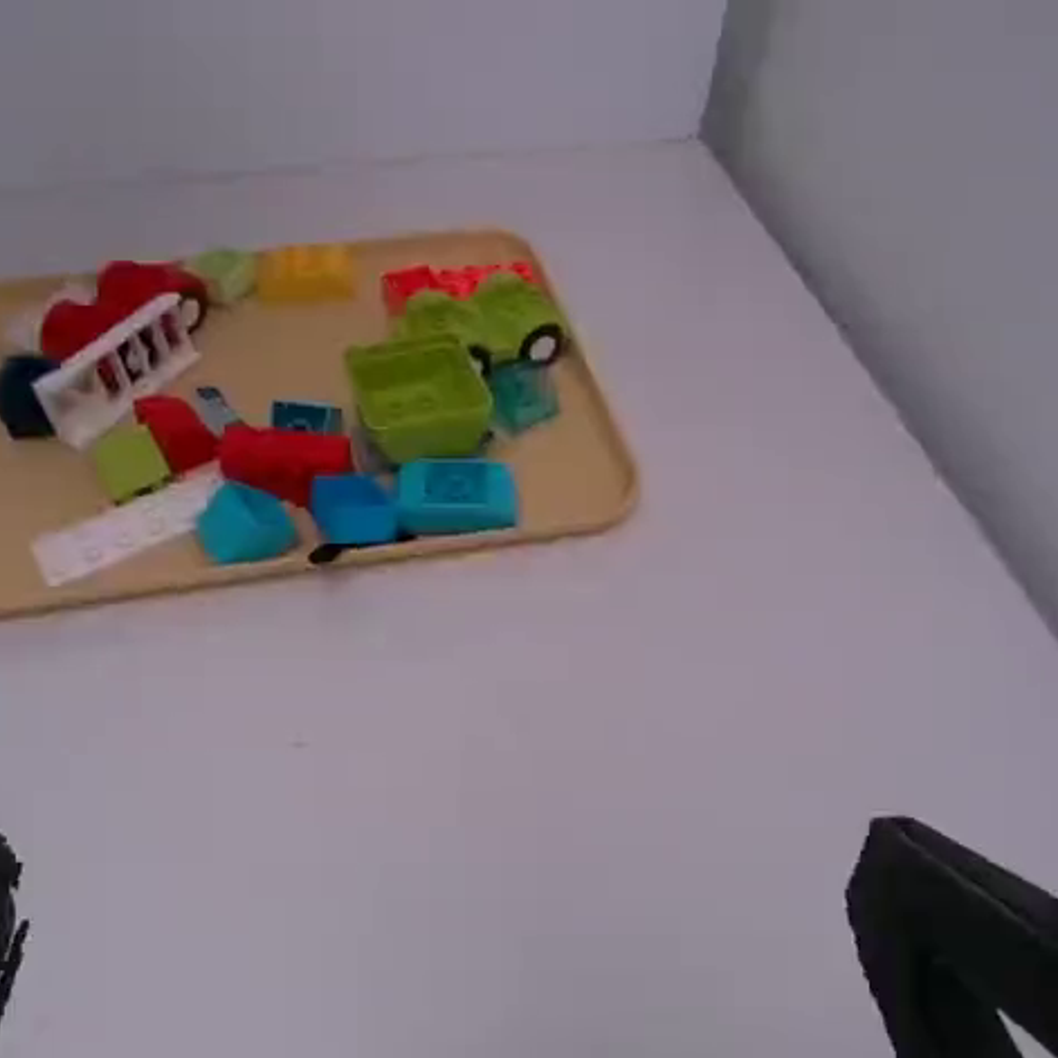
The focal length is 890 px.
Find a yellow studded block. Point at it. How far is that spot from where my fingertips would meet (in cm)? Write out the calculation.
Where the fingertips would meet: pixel (438, 872), depth ~ 9.5 cm
Yellow studded block: pixel (297, 275), depth ~ 55.1 cm
Ahead = object depth - fingertip depth = 55.1 - 9.5 = 45.6 cm
Right of the fingertips ~ -8.5 cm
Down from the fingertips ~ -20.7 cm
Straight-line distance = sqrt(ahead**2 + right**2 + down**2) = sqrt(45.6**2 + (-8.5)**2 + (-20.7)**2) = 50.8 cm
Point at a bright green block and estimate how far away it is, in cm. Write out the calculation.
Location: (126, 454)
Edges: (112, 430), (143, 493)
Size in pixels = sqrt((143 - 112)**2 + (493 - 430)**2) = 70 px
Actual size ~ 3.6 cm
Depth = focal length * actual size / size in pixels = 890 * 3.6 / 70 = 45.8 cm
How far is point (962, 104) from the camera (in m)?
0.457
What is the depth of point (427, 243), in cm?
59.6
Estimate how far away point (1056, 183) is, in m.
0.407
